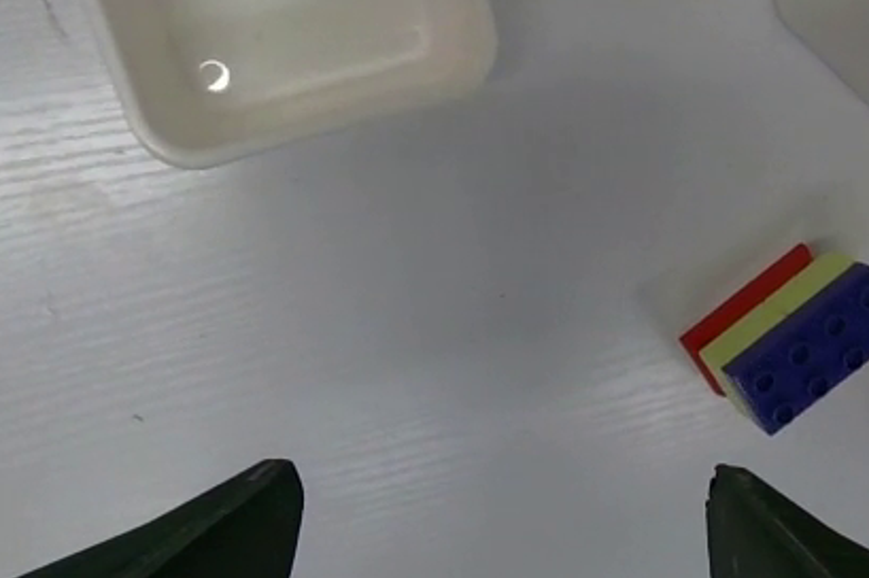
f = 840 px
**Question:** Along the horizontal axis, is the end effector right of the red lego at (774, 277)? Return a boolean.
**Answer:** false

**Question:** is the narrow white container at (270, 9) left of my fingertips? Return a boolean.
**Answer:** true

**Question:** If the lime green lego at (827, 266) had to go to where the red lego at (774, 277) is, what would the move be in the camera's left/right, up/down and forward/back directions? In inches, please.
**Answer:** 0.5 left; 0.0 down; 0.8 forward

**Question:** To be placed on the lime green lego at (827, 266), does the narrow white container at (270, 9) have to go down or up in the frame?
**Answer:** down

